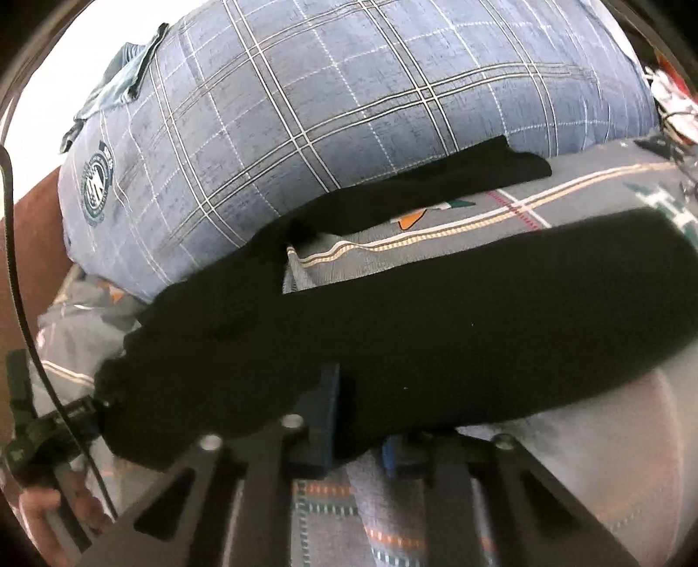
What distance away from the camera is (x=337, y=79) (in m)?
0.230

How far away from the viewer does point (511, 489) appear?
0.160ft

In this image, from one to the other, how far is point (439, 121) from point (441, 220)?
0.149 meters

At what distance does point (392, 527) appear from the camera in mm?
78

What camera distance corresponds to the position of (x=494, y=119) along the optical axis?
0.774ft

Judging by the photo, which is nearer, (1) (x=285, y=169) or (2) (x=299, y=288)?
(2) (x=299, y=288)

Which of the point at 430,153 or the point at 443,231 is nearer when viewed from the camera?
the point at 443,231

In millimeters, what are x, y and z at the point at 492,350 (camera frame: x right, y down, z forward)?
(55, 20, 96)

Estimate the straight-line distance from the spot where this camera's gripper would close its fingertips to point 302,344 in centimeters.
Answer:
3.7

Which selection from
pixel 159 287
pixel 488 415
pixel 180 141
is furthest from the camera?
pixel 159 287

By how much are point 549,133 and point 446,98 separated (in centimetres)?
15.3

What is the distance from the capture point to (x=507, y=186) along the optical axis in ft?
0.674

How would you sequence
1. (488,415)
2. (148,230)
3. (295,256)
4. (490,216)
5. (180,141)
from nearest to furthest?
1. (488,415)
2. (490,216)
3. (295,256)
4. (180,141)
5. (148,230)

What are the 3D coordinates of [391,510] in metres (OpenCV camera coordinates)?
(0.015, 0.087, 0.085)

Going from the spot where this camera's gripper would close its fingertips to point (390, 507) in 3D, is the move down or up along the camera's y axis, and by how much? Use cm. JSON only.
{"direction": "down", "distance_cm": 4.9}

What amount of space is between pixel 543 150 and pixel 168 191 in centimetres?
52.6

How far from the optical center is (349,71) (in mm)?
225

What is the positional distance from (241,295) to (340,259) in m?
0.091

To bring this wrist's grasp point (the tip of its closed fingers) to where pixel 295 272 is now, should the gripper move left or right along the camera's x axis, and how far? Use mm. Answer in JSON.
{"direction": "left", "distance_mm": 50}

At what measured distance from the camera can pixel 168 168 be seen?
0.929 feet

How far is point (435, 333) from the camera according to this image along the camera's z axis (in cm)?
11.4

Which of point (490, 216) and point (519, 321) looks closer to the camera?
point (519, 321)

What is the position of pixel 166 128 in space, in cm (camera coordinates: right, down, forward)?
(-27.3, -24.8, 25.4)

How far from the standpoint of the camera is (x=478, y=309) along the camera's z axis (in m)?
0.114

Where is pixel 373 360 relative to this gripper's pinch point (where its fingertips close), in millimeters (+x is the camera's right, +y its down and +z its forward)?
(7, -10, -13)

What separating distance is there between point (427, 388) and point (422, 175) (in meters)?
0.237

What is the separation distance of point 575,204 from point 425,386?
0.192 meters
